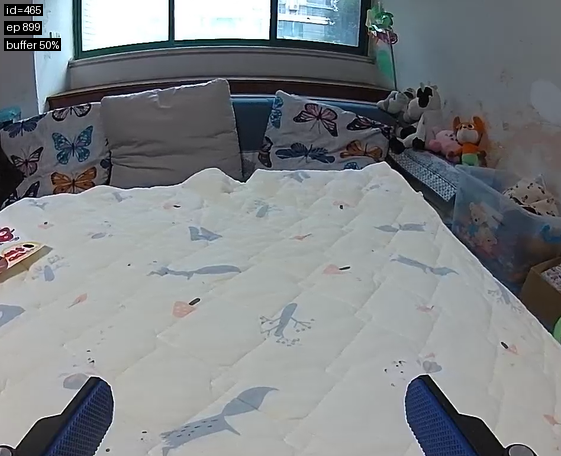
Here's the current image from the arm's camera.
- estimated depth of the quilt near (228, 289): 376 millimetres.
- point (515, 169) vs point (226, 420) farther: Point (515, 169).
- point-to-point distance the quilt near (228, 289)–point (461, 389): 252 millimetres.
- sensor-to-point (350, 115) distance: 1693 millimetres.
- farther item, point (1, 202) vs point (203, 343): Point (1, 202).
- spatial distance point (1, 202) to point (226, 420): 1657 millimetres.
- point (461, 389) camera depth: 265 millimetres.
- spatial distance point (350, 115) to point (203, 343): 1588 millimetres.
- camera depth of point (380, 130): 1718 millimetres.
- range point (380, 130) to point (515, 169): 695 millimetres.
